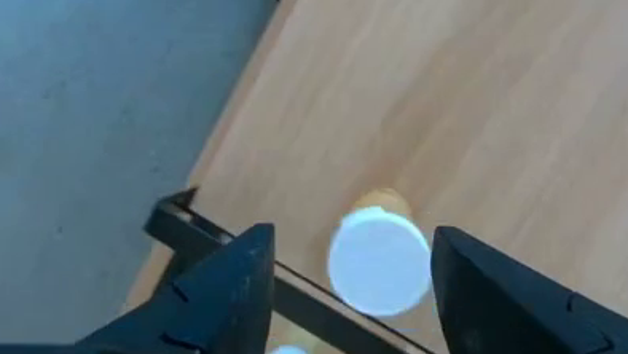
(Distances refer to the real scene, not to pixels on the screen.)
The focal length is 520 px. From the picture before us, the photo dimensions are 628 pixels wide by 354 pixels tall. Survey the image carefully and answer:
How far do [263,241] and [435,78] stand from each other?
113mm

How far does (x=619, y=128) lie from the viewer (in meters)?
0.176

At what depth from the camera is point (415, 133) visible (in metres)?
0.186

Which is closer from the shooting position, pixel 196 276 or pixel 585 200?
pixel 196 276

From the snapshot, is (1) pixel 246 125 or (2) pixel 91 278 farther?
(2) pixel 91 278

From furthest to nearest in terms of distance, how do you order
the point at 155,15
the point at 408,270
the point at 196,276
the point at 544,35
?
the point at 155,15 > the point at 544,35 > the point at 408,270 > the point at 196,276

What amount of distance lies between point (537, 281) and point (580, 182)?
11.9 cm

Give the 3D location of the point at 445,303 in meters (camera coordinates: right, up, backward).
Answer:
(0.025, -0.024, -0.097)

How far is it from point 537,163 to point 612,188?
2.7 centimetres

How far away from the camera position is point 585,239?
0.599 ft

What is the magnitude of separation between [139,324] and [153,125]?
118.3cm

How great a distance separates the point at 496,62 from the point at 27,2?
1318 mm

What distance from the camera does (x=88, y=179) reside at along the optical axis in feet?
4.020

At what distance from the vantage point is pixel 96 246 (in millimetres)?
1241

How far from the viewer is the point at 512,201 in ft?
0.605

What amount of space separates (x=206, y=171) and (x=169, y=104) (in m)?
1.031

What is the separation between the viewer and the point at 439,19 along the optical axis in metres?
0.180

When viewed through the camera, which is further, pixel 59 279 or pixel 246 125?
pixel 59 279

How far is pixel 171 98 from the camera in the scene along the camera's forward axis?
46.19 inches

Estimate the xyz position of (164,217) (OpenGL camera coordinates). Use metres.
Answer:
(-0.050, -0.014, -0.174)

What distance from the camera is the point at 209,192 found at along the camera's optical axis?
0.199 m

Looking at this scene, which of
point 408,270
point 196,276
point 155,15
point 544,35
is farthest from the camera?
point 155,15

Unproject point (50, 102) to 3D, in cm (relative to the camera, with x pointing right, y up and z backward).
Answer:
(-63.3, 17.8, -121.9)
